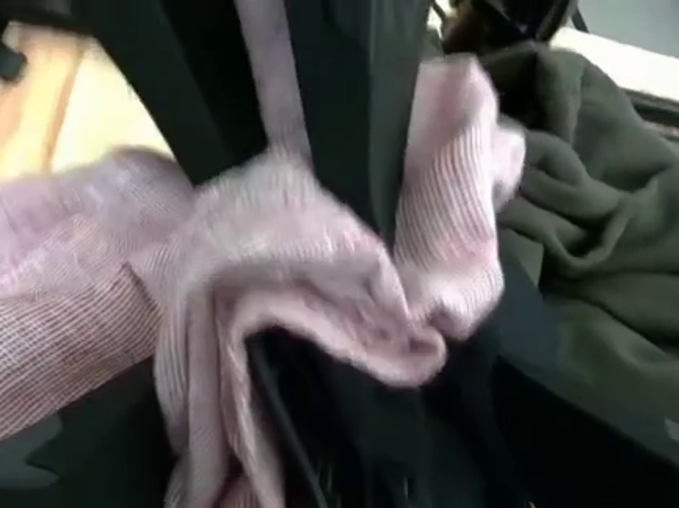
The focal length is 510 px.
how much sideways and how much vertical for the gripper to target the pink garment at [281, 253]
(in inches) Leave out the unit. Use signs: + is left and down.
[0.5, -1.4]

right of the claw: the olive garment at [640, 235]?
Yes

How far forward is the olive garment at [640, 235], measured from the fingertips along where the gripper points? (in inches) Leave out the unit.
7.8

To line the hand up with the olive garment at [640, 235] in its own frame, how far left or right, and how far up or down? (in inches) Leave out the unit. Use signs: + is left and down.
[-7.7, 0.9]

